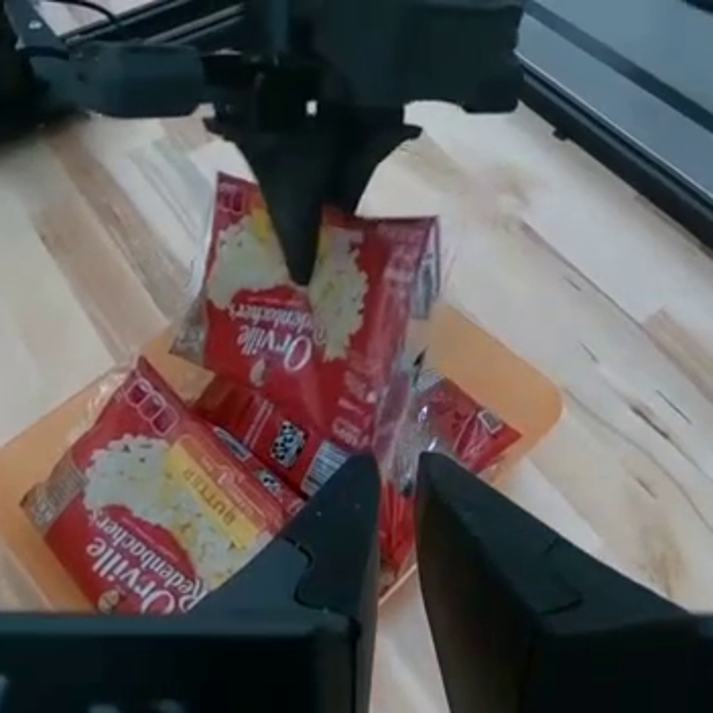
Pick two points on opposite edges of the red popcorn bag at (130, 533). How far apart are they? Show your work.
True span ≈ 9.8 cm
Opposite edges: (82, 588), (220, 433)
Span in the image = sqrt((220 - 82)^2 + (588 - 433)^2) = 208 px
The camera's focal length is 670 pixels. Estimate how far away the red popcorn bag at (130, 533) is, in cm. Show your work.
Distance = focal length * true span / span in the image = 670 * 9.8 / 208 = 31.6 cm
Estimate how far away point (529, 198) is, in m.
0.515
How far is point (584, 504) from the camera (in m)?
0.385
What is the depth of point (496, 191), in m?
0.517
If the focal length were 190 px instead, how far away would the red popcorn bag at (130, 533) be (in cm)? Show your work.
Distance = focal length * true span / span in the image = 190 * 9.8 / 208 = 9.0 cm
